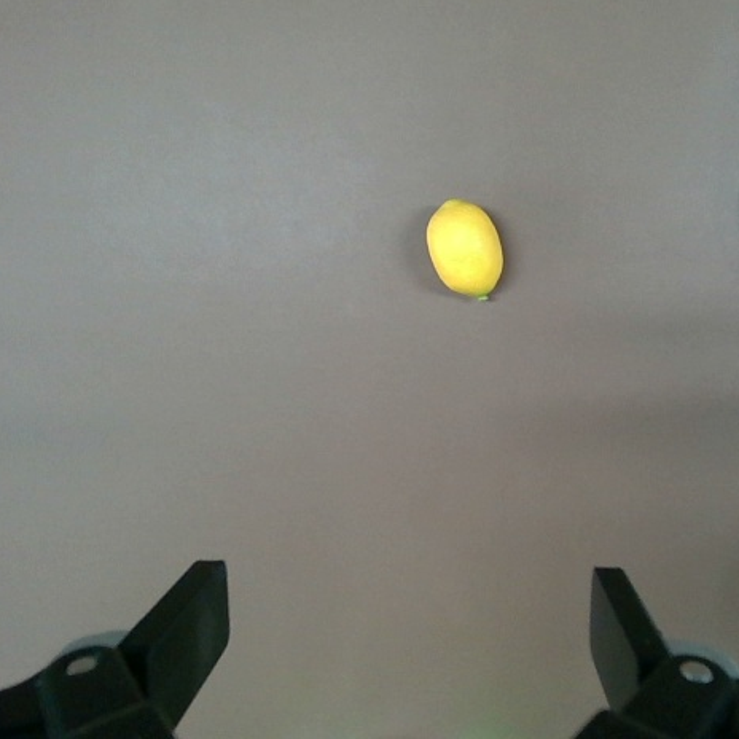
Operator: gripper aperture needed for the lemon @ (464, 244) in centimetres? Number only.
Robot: 6.8
